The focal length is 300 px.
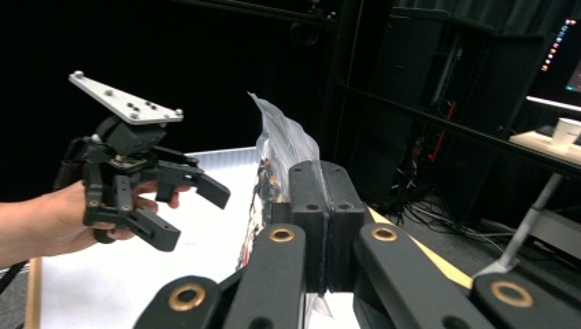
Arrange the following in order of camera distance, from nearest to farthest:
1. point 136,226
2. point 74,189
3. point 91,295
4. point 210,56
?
point 136,226, point 74,189, point 91,295, point 210,56

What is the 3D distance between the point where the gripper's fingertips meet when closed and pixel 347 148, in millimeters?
1755

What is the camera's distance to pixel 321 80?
1551 millimetres

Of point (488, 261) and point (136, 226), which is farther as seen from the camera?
point (488, 261)

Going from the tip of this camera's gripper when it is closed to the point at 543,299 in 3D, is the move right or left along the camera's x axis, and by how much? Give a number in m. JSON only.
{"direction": "right", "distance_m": 0.035}

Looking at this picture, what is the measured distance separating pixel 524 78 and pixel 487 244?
3.254 feet

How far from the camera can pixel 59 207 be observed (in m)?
0.269

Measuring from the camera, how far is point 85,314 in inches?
13.07

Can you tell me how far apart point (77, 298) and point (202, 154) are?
27.4 centimetres

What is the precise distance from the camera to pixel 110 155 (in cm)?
27.1

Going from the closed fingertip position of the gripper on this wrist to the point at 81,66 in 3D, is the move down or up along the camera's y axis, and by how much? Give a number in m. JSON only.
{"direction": "up", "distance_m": 0.332}

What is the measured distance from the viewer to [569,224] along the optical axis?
1.358 m

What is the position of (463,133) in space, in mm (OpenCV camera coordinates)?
(630, -111, 1073)

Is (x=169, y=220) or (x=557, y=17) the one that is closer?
(x=169, y=220)

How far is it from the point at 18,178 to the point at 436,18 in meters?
1.841

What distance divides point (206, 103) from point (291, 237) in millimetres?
1306

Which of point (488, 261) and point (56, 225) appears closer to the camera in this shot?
point (56, 225)

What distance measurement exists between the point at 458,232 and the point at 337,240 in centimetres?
211.3

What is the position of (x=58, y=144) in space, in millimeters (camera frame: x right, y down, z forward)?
(-808, -69, 1031)

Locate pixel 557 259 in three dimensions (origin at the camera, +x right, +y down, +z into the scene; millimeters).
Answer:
(1550, 554, 1718)

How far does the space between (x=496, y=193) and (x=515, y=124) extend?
685 mm

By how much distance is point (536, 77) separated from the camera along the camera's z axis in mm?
1322

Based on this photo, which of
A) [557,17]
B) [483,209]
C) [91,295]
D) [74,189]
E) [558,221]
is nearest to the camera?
[74,189]

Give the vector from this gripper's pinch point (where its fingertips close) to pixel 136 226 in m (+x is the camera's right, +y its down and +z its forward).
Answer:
(-0.131, 0.043, 0.123)

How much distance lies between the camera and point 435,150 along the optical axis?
6.731 feet

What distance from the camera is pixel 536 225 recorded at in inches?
57.17

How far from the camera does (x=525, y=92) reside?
1342 millimetres
